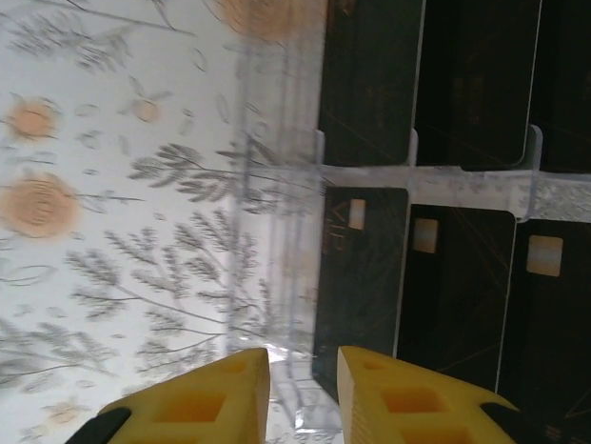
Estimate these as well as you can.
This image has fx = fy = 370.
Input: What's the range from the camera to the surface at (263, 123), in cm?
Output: 17.9 cm.
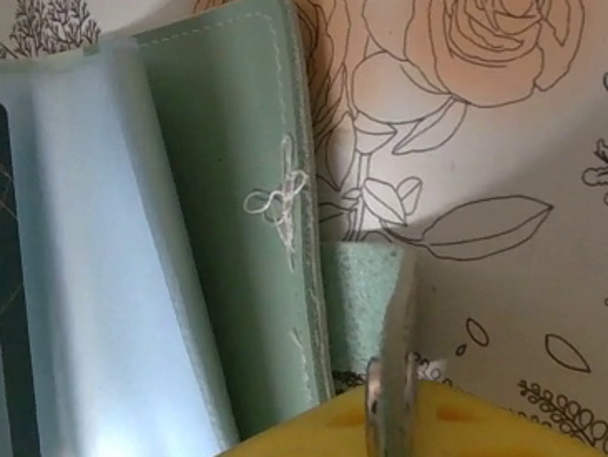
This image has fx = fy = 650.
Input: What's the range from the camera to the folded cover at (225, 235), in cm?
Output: 11.7 cm.
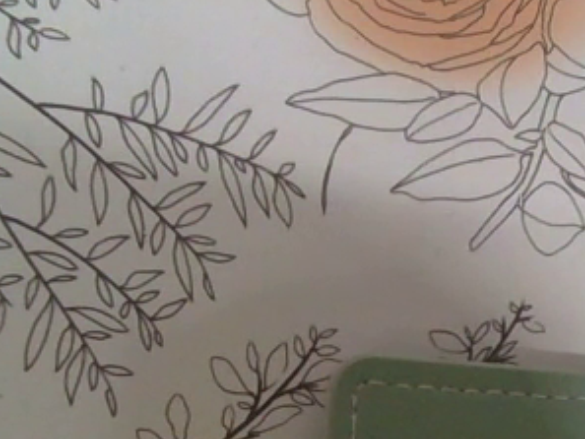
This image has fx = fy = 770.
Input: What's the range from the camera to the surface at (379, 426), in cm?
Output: 9.3 cm.
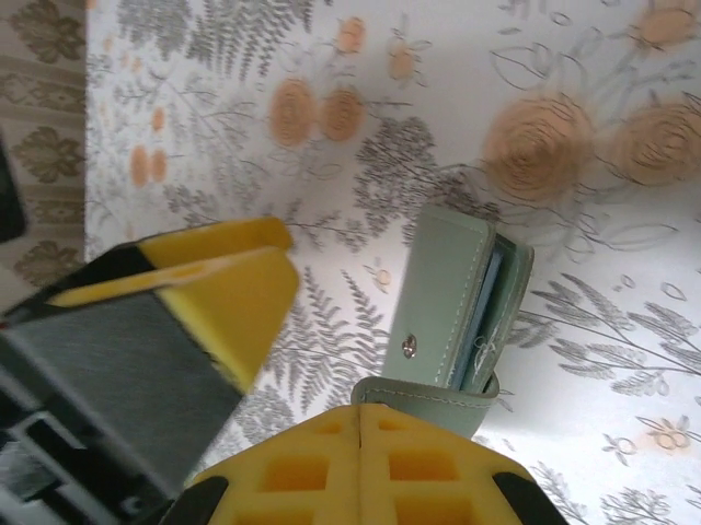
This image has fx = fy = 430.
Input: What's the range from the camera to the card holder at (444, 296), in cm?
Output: 14.8 cm.
